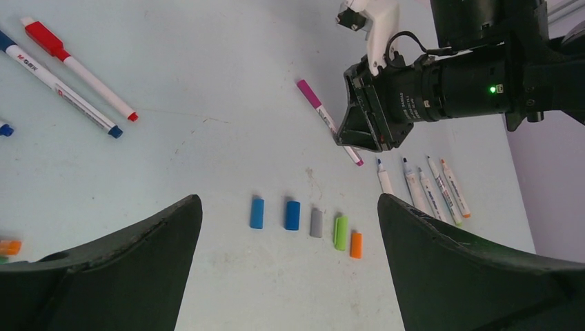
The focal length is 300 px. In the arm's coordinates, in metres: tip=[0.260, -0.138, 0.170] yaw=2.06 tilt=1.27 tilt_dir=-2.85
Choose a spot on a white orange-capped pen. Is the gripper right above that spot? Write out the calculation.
White orange-capped pen: pixel (39, 34)
Where the gripper would land: (199, 233)
Gap right in the image ≈ -0.150 m
Gap up in the image ≈ 0.150 m
Image right, in the arm's axes = (cos(yaw), sin(yaw)) = (cos(2.06), sin(2.06)) = (-0.470, 0.883)
Image up, in the arm's axes = (-sin(yaw), cos(yaw)) = (-0.883, -0.470)
Move = gap right × image right + gap up × image up = -0.150 × (-0.470, 0.883) + 0.150 × (-0.883, -0.470) = (-0.062, -0.203) m
Goal = tip + move = (0.260, -0.138) + (-0.062, -0.203) = (0.198, -0.341) m
Length of the move = √((-0.062)² + (-0.203)²) = 0.212 m
Lined up (within 0.02 m)? 0.212 ≥ 0.02, so no
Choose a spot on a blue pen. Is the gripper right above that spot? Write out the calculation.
Blue pen: pixel (45, 74)
Where the gripper would land: (199, 233)
Gap right in the image ≈ -0.140 m
Gap up in the image ≈ 0.116 m
Image right, in the arm's axes = (cos(yaw), sin(yaw)) = (cos(2.06), sin(2.06)) = (-0.470, 0.883)
Image up, in the arm's axes = (-sin(yaw), cos(yaw)) = (-0.883, -0.470)
Move = gap right × image right + gap up × image up = -0.140 × (-0.470, 0.883) + 0.116 × (-0.883, -0.470) = (-0.037, -0.178) m
Goal = tip + move = (0.260, -0.138) + (-0.037, -0.178) = (0.223, -0.316) m
Length of the move = √((-0.037)² + (-0.178)²) = 0.182 m
Lined up (within 0.02 m)? 0.182 ≥ 0.02, so no
